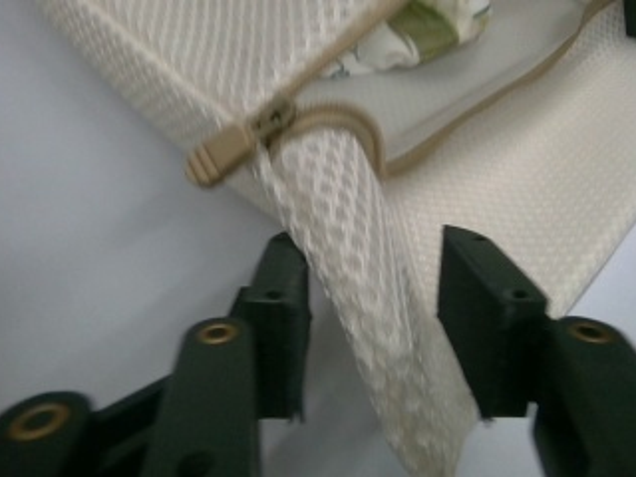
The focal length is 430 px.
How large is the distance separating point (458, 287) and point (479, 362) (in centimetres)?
1.6

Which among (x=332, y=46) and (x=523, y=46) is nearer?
(x=332, y=46)

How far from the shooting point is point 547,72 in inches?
7.75

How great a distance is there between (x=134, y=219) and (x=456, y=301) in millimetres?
102

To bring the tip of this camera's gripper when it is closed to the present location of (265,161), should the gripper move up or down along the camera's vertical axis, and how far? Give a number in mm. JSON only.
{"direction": "up", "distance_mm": 23}

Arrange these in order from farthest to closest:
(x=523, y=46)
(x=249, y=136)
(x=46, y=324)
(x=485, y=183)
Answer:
(x=523, y=46) → (x=485, y=183) → (x=46, y=324) → (x=249, y=136)

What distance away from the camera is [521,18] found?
0.671ft

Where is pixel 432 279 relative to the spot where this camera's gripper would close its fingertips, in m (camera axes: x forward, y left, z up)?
(0.008, -0.019, -0.004)

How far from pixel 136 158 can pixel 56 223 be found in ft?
0.109

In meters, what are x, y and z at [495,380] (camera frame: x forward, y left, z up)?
(0.072, -0.030, -0.024)

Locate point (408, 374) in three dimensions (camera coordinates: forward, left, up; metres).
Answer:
(0.085, -0.018, -0.027)

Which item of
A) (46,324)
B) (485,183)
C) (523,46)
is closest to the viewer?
(46,324)

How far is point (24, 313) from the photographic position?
11.8cm

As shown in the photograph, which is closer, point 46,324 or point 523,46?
point 46,324

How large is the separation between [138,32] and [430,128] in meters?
0.107

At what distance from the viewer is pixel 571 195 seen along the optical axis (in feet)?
0.519

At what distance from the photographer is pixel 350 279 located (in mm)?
84

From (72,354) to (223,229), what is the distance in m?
0.052

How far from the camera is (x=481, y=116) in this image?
0.570 ft

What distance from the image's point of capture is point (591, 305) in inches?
5.61

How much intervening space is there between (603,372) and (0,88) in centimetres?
19.7

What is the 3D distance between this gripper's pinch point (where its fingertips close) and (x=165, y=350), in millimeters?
58

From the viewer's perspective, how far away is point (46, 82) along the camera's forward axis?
0.161 metres

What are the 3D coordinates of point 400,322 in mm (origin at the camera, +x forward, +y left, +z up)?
(86, -17, -17)

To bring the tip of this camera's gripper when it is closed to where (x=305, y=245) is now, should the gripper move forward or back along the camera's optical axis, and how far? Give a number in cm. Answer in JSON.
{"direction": "back", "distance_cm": 2.6}

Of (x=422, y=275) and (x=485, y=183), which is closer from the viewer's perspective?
(x=422, y=275)

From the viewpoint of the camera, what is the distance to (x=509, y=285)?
0.073 metres
